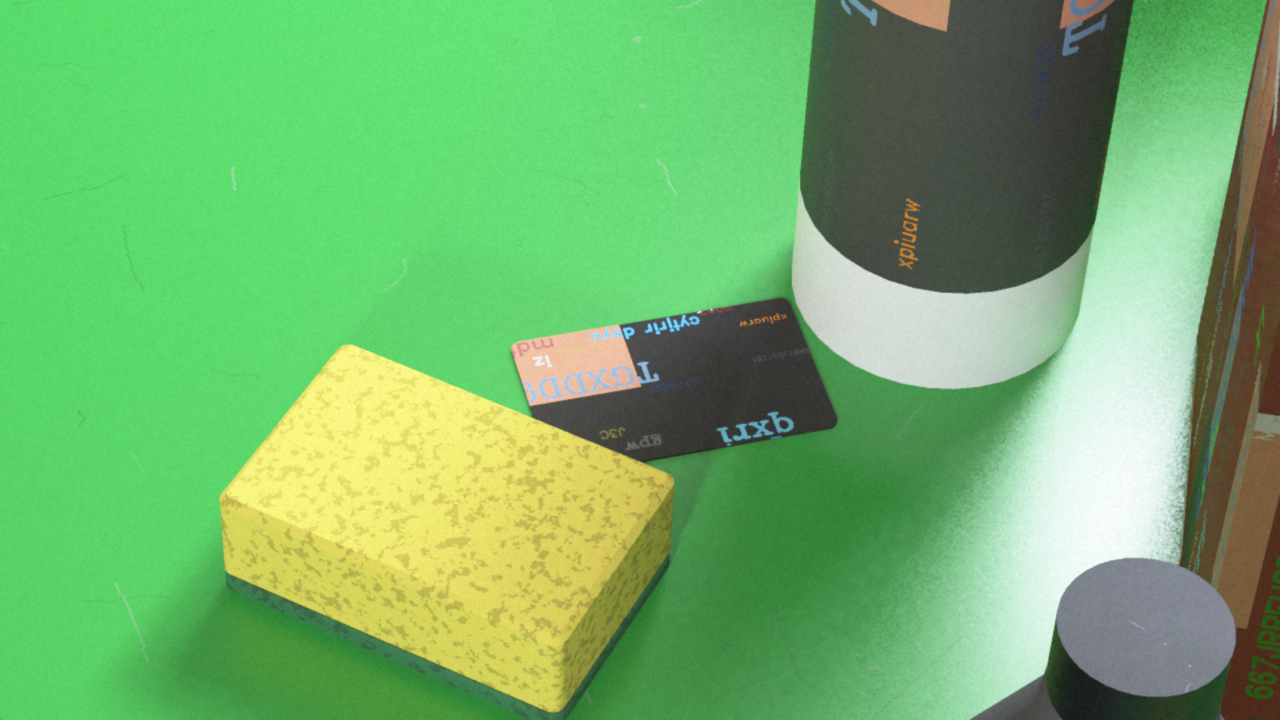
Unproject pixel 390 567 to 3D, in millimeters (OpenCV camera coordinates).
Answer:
(-66, 55, 966)

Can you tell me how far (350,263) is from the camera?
1.097 meters

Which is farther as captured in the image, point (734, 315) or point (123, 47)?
point (123, 47)

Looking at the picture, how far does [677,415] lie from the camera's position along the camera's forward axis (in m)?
1.058

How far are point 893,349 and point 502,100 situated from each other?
0.166 m

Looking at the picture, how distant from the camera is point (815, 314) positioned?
1079 millimetres

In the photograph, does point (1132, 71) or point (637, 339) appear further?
point (1132, 71)

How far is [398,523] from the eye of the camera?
3.204ft

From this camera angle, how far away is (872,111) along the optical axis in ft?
3.294

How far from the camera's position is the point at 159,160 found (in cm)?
112.5

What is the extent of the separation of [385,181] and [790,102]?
13.3 centimetres

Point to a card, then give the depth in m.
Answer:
[679,381], 1.067 m

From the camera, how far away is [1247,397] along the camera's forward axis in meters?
0.867

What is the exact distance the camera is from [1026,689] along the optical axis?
0.639m

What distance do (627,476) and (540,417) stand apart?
0.071 metres

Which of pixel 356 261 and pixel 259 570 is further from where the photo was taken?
pixel 356 261

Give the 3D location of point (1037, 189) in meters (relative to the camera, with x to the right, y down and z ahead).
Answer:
(0.111, -0.048, 1.017)

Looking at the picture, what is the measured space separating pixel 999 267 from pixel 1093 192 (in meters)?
0.036
